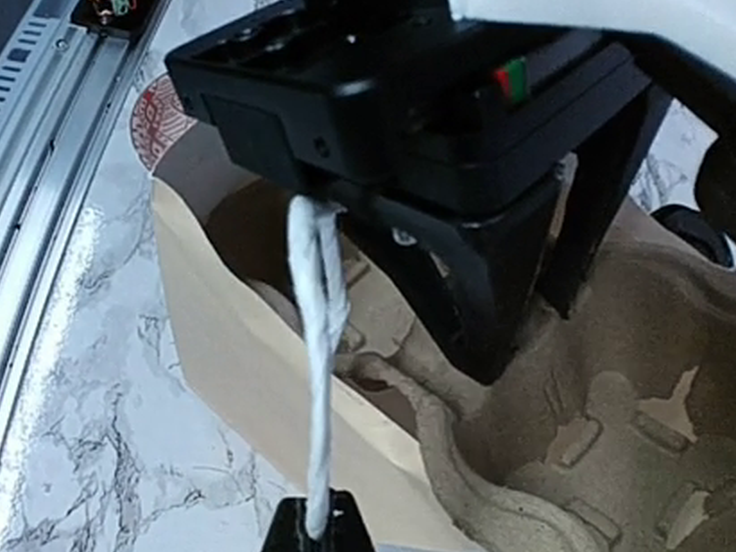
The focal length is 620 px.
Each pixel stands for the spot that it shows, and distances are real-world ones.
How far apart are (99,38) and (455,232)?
0.496 m

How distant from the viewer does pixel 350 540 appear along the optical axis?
82 millimetres

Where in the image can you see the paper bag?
(224, 323)

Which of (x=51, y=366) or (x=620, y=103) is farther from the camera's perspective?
(x=51, y=366)

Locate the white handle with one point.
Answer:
[314,359]

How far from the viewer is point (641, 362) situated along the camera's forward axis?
0.588ft

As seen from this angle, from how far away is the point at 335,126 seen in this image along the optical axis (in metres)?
0.076

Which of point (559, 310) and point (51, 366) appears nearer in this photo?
point (559, 310)

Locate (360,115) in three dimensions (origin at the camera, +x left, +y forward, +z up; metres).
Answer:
(0.001, 0.075, 0.020)

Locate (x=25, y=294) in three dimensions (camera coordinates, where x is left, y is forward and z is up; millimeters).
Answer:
(234, 381, -17)

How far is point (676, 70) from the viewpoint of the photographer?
78 millimetres

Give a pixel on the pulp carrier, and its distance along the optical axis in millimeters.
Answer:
[645, 448], 169 millimeters

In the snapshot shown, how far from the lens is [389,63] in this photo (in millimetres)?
75

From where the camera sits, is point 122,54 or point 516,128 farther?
point 122,54

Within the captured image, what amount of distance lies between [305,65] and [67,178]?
0.401 meters

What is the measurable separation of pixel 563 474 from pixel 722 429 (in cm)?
5.0

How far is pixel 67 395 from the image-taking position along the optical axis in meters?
0.364

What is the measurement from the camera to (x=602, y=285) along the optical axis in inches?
6.86

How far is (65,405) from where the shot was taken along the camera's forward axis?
36.2 cm

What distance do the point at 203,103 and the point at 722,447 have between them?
0.550ft
